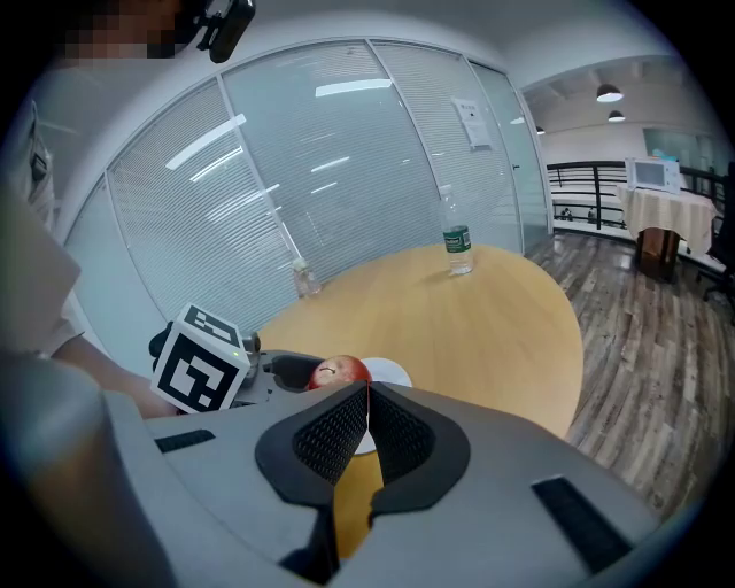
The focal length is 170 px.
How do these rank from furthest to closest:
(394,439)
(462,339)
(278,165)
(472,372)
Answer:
(278,165)
(462,339)
(472,372)
(394,439)

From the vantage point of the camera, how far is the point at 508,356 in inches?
7.57

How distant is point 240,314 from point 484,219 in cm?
199.4

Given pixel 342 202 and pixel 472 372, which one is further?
pixel 342 202

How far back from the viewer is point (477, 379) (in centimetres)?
18.9

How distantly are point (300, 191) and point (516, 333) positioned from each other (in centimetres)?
109.2

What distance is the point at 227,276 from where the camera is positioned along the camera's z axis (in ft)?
2.79

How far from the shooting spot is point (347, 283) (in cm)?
75.6

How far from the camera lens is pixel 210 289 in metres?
0.83

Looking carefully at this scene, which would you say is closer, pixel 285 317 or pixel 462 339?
pixel 462 339

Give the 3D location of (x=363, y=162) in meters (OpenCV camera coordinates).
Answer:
(-0.036, -0.799, 0.896)

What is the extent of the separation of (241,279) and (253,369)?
992mm

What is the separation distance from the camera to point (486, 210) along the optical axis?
1.27 metres

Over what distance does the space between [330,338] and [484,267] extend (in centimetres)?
44.4

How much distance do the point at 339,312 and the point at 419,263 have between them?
0.33 meters

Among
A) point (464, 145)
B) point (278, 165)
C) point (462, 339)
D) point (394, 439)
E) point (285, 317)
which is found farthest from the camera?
point (464, 145)

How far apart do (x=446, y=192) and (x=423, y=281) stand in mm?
242

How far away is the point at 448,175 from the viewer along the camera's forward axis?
107.1 centimetres

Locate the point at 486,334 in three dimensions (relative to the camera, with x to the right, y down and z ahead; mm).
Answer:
(185, 63, 241)

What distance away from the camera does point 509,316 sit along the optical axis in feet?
0.81

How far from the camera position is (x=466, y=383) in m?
0.19

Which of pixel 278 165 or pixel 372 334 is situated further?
pixel 278 165

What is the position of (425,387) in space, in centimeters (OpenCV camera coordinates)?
(7.6, 12.6, 21.3)
